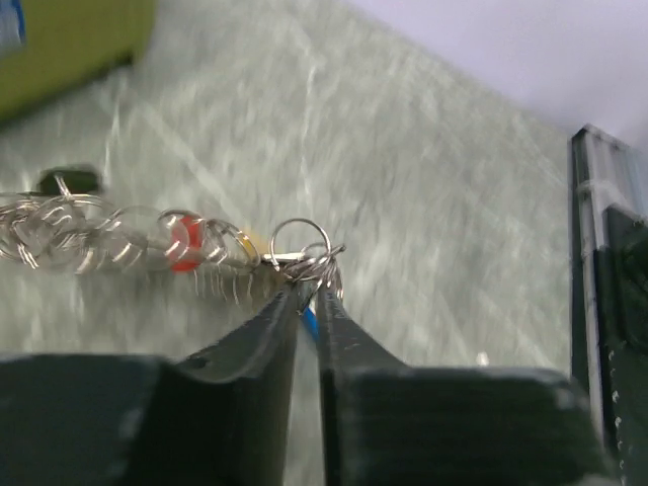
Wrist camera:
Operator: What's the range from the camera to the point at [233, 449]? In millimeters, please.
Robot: approximately 60 mm
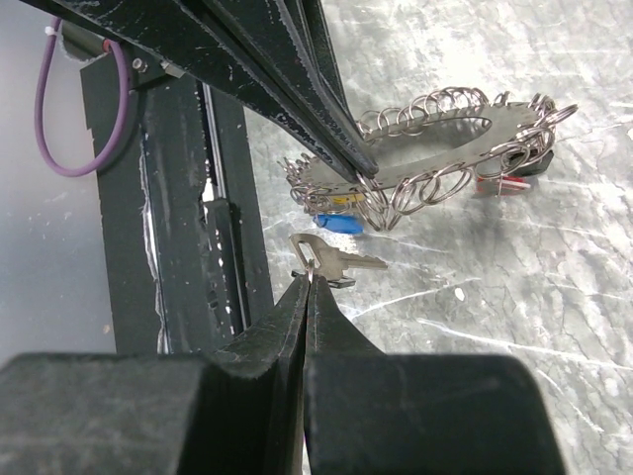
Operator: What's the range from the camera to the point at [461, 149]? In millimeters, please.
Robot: approximately 165 mm
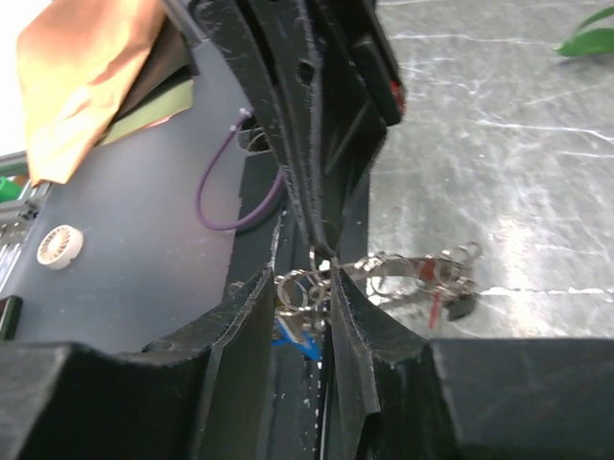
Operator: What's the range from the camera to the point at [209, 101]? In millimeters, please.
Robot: approximately 594 mm
